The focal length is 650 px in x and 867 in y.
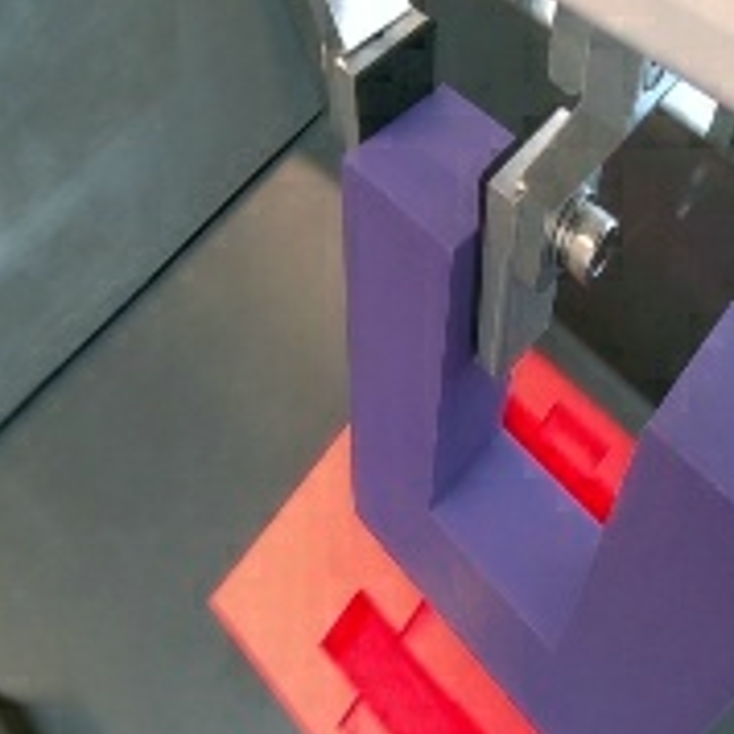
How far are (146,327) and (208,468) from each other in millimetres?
114

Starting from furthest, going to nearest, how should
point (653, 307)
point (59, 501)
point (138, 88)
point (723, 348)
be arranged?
point (138, 88) > point (59, 501) > point (653, 307) > point (723, 348)

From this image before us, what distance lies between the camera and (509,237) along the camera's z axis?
4.65 inches

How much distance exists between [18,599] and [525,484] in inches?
16.01

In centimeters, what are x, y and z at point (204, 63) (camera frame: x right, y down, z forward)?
(-13.7, -19.2, 56.6)

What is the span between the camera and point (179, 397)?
1.656ft

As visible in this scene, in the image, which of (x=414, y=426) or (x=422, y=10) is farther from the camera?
(x=422, y=10)

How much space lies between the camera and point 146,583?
1.469ft

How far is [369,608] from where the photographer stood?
397 mm

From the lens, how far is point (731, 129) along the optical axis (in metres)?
0.390

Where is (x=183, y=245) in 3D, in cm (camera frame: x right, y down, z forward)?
(-15.5, -7.7, 56.3)

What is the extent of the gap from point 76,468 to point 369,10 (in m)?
0.427

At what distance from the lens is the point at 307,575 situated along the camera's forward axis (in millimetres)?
383

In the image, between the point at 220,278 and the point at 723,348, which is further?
the point at 220,278

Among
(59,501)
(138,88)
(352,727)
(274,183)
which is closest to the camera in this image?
(352,727)

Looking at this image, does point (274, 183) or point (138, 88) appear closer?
point (138, 88)

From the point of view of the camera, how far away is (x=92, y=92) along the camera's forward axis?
20.83 inches

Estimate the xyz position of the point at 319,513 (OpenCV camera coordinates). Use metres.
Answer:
(-0.029, 0.068, 0.399)

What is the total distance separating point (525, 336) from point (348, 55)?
5.8cm

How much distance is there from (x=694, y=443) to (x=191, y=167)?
521 mm

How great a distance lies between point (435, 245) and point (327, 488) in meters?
0.292

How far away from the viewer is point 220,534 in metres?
0.457

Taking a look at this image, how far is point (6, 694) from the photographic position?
426mm
